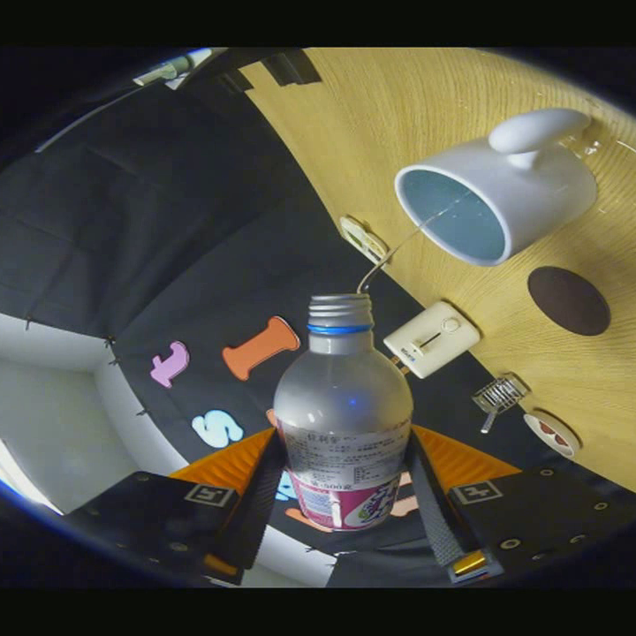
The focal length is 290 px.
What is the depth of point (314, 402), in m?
0.105
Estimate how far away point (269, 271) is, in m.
0.801
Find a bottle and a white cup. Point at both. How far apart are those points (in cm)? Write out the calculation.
Bottle: pixel (345, 400), depth ≈ 10.3 cm
White cup: pixel (510, 182), depth ≈ 7.5 cm
Gap in the image plane ≈ 10.6 cm
Depth gap = 10.3 − 7.5 = 2.8 cm
Distance = √(gap in the image plane² + depth gap²) = √(10.6² + 2.8²) = 11.0 cm
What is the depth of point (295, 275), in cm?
79.5
